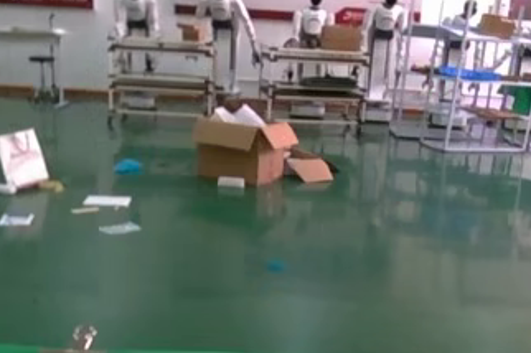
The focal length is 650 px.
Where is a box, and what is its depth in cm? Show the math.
Pixel: (243, 152)
Edge pixels: (197, 149), (284, 155)
Apparent span = √((284 − 197)² + (155 − 149)²) = 87 px
Actual span ≈ 60.4 cm
Depth = focal length × actual span / apparent span = 650 × 60.4 / 87 = 451.3 cm
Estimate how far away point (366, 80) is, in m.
6.624
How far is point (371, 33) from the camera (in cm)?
646.5
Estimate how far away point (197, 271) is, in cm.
305.3
